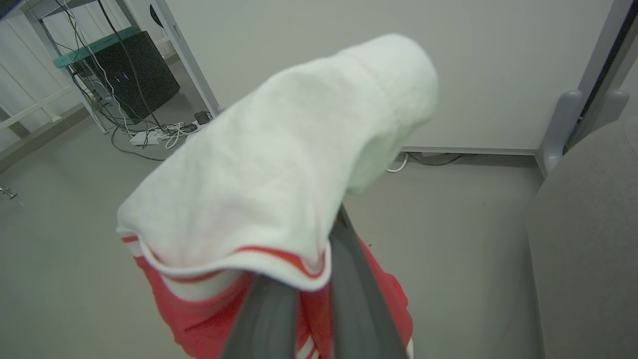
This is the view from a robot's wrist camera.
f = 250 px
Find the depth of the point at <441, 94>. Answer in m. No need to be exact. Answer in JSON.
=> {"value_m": 0.58}
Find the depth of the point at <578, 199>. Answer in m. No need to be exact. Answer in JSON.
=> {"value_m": 0.28}
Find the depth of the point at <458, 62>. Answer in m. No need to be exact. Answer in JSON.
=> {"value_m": 0.53}
